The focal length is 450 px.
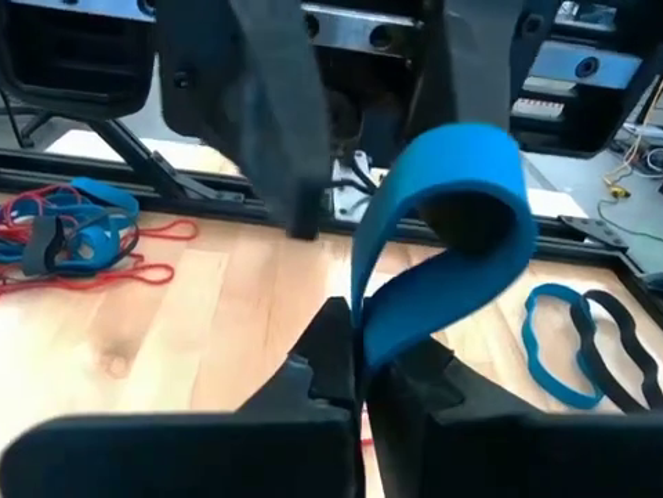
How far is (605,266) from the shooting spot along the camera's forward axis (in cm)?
53.4

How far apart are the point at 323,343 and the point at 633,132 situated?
14.006 feet

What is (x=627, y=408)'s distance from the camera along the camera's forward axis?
354mm

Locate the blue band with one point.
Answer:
(439, 228)

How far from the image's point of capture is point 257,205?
0.496 metres

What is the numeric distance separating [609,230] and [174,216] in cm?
52.4

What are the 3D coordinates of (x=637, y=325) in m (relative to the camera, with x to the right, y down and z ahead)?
(0.301, 0.075, 0.456)

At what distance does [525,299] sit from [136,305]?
37.3cm

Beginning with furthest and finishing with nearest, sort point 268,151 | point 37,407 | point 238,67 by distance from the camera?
point 37,407 > point 238,67 > point 268,151

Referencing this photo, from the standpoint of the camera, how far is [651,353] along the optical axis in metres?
0.423

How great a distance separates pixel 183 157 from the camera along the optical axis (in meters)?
0.593

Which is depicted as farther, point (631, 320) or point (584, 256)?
point (584, 256)

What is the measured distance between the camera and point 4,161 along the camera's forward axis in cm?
48.5

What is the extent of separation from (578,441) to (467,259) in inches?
1.73

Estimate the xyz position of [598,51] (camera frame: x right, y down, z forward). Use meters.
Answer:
(0.076, -0.056, 0.131)

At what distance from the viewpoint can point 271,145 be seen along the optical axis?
66mm

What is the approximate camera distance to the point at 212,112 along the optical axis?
11.4cm

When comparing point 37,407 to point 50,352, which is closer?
point 37,407
